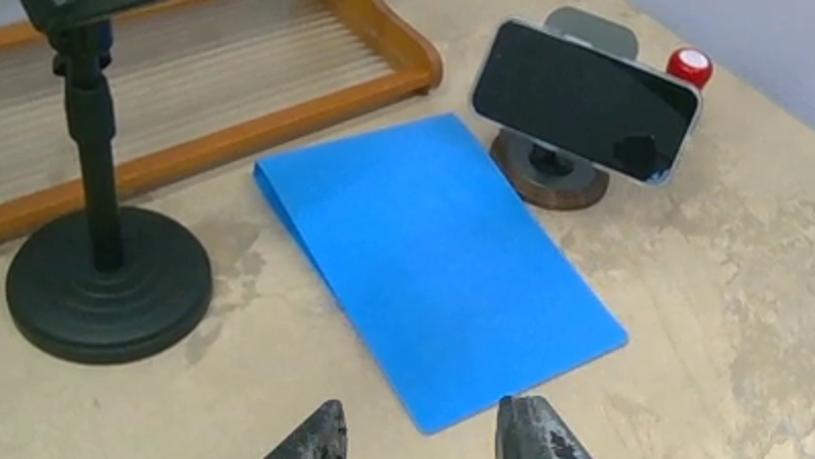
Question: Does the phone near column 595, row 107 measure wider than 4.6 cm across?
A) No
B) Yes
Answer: B

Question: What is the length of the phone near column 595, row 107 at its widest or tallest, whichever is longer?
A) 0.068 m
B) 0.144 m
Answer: B

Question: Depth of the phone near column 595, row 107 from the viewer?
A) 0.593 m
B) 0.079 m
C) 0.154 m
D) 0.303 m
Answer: A

